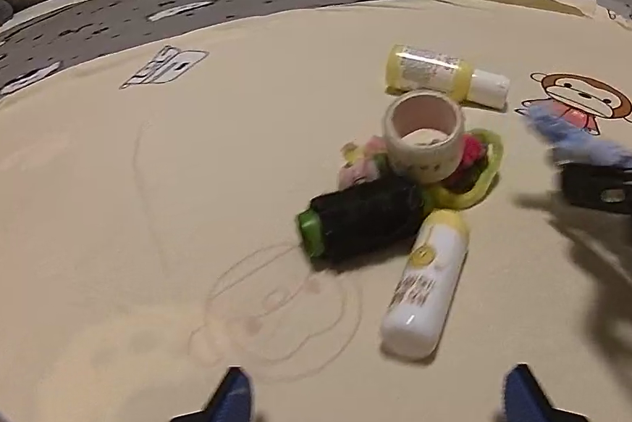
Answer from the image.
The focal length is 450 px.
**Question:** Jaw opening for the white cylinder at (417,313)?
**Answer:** 1.9 cm

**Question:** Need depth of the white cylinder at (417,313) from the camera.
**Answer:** 14.3 cm

